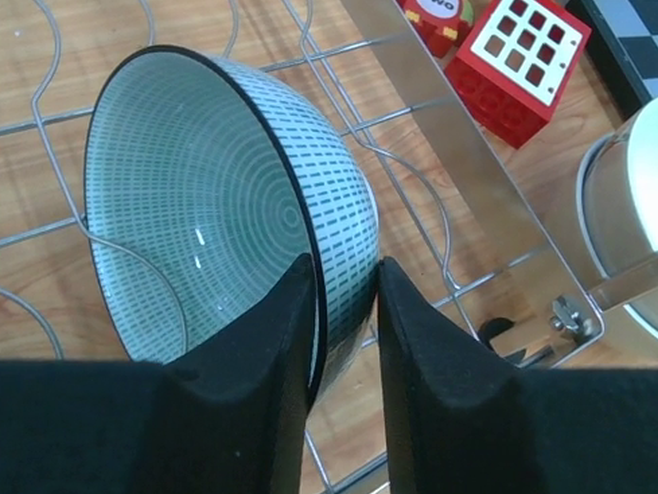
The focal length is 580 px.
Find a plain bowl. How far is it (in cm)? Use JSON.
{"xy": [229, 190], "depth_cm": 18.0}
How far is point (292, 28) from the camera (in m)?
0.328
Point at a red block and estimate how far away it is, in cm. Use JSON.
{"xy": [512, 66], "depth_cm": 32.5}
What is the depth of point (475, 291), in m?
0.291
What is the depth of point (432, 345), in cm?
8.4
